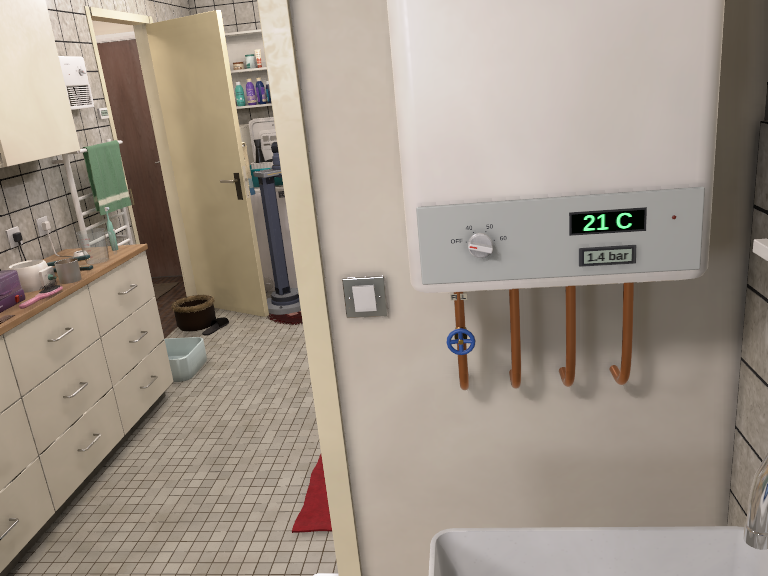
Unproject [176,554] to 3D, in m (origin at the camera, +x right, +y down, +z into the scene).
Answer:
(-0.737, 0.947, 2.327)

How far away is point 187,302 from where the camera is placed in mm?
4633

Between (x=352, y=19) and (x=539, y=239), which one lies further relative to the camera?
(x=352, y=19)

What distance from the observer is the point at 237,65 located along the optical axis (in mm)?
5102

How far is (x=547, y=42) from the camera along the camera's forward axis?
867 mm

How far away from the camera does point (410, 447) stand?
1.44 metres

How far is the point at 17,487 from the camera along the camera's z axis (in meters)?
2.30

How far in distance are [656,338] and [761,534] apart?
684mm

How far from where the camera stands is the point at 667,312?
127.7 cm

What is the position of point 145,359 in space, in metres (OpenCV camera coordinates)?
(-1.180, 0.354, 3.242)

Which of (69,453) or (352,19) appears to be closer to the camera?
(352,19)

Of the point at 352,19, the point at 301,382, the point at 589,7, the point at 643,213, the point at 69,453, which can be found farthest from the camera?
the point at 301,382

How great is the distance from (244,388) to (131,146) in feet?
9.73

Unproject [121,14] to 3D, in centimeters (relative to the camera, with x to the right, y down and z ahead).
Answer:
(-162.2, -169.0, 405.0)

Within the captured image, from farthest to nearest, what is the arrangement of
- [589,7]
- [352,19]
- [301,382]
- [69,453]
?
[301,382] > [69,453] > [352,19] > [589,7]

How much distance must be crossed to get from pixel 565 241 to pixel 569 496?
72.9cm

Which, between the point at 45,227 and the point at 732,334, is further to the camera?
the point at 45,227

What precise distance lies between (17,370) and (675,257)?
7.352 ft

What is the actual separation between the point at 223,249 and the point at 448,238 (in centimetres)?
386.9

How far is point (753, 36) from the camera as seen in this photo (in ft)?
3.64

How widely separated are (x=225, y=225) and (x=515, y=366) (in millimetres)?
3615

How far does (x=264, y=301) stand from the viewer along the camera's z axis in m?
4.57

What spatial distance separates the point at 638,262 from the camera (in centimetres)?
94.4
